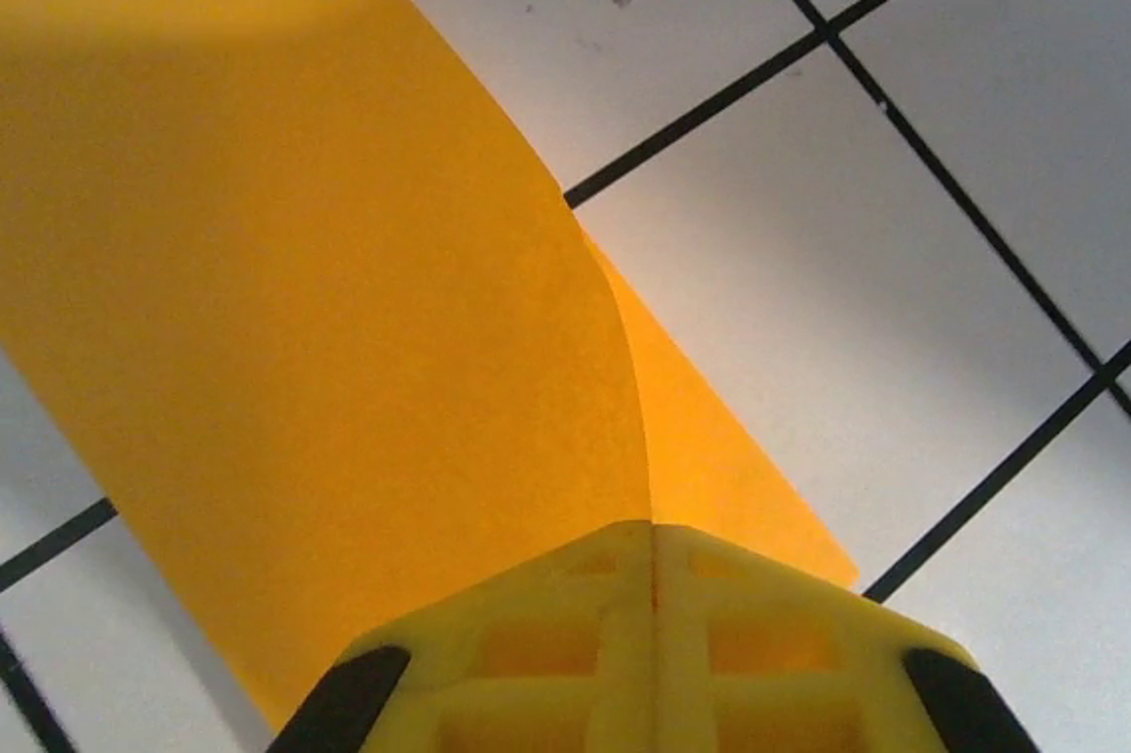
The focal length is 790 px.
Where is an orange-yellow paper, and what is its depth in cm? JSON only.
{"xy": [311, 313], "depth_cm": 15.0}
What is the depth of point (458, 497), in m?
0.146
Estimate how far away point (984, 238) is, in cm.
17.7
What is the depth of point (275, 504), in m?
0.141
